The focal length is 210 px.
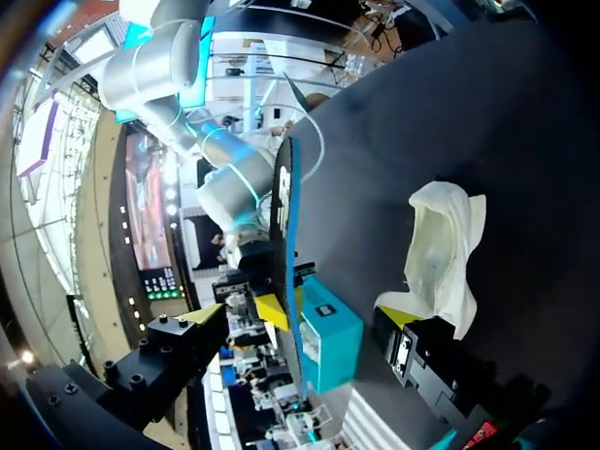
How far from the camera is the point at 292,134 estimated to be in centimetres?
86.7

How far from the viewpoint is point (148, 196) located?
4.867 m

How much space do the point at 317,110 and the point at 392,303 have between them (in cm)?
63.8

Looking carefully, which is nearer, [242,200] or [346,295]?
[242,200]

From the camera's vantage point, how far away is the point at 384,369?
16.54 inches

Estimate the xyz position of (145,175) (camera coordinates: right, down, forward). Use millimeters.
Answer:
(-4577, -1516, 4690)

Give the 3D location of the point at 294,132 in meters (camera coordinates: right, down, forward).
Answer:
(-0.024, -0.411, 0.846)

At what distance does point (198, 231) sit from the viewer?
5.784 metres

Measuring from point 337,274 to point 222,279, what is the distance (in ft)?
1.516

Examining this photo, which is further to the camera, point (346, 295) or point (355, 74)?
point (355, 74)

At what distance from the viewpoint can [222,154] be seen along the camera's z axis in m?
0.436

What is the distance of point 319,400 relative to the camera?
10.000 feet

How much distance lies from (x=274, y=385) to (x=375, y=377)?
4.785 m

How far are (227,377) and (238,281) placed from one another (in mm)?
5851

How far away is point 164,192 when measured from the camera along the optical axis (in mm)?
5121

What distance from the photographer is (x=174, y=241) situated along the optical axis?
217.01 inches

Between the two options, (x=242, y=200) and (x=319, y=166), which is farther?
(x=319, y=166)
